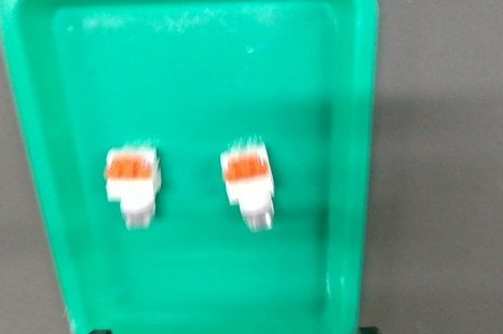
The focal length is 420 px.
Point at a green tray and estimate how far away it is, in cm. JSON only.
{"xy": [187, 58], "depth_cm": 32.0}
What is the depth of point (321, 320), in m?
0.402
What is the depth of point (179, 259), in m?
0.386
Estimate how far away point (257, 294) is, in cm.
40.0
